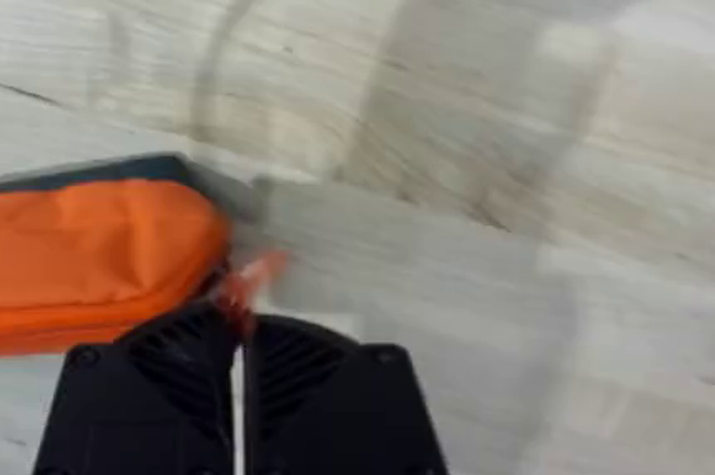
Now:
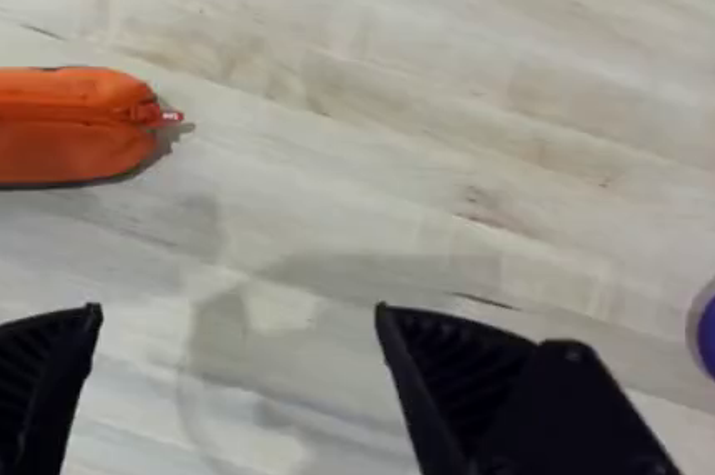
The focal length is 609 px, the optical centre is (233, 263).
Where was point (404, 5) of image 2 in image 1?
[690, 21]
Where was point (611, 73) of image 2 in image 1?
out of view
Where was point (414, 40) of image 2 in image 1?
[695, 92]
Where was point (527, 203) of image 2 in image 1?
out of view
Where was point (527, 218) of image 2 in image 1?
out of view
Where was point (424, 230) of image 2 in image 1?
[643, 401]
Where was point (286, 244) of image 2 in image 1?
hidden
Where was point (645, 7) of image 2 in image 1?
out of view
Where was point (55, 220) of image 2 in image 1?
hidden
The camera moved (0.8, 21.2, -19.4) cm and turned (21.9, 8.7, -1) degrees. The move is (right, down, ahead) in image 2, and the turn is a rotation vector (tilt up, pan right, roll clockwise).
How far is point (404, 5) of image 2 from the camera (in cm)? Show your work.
Match in image 1: (690, 21)
Lens distortion: small
With the camera's turn undone = (690, 21) rotated by (-21.9, -8.7, 1) degrees = (537, 282)
Parallax in y = 282 - 5 = 277 px
Pixels from centre = 282 - 263 = 19 px
Depth = (focal length × move down - pixels from centre × move ahead) / parallax = (609 × 21.2 - 19 × (-19.4)) / 277 = (12910.8 - (-368.6)) / 277 = 13279.4 / 277 = 47.9 cm
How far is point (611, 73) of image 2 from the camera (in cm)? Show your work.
Match in image 1: out of view, so can't triangulate
Estimated depth ≈ 47.8 cm
